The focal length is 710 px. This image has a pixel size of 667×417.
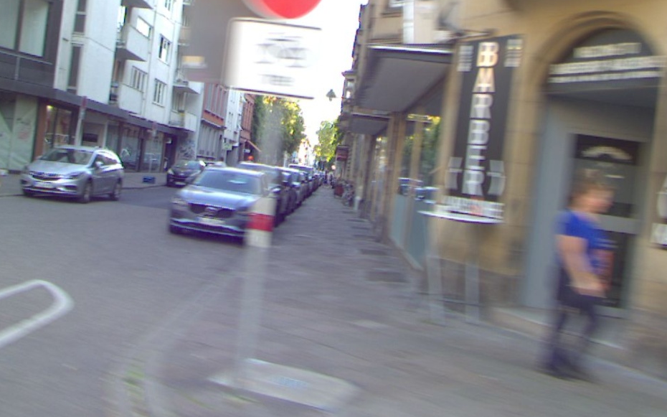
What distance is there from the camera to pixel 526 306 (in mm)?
8293

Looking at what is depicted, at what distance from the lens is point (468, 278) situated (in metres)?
8.32

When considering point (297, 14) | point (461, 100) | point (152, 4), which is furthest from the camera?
point (152, 4)

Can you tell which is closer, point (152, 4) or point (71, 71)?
point (71, 71)

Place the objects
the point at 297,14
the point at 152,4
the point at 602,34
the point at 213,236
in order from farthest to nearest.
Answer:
1. the point at 152,4
2. the point at 213,236
3. the point at 602,34
4. the point at 297,14

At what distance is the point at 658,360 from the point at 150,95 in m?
39.4

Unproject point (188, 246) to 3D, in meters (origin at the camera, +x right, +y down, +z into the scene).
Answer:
(-2.58, 0.65, 12.37)

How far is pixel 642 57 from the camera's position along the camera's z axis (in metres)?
7.07

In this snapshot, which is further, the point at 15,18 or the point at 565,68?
the point at 15,18

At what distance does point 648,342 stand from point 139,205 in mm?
16187

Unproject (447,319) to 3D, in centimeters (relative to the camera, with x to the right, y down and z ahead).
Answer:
(119, 114, 798)

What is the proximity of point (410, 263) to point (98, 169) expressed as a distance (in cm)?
1028

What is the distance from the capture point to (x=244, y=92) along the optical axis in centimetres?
437

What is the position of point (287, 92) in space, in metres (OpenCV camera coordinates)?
(-0.28, -0.68, 4.30)

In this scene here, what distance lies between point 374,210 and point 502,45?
1412 cm

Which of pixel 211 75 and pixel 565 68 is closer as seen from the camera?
pixel 211 75

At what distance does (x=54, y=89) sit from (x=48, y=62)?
385 cm

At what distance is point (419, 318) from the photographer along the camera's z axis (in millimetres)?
7881

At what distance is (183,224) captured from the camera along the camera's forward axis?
13.3m

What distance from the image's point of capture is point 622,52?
7276mm

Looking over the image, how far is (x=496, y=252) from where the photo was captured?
26.6ft

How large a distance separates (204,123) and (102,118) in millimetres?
23324

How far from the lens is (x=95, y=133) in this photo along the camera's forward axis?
3210cm
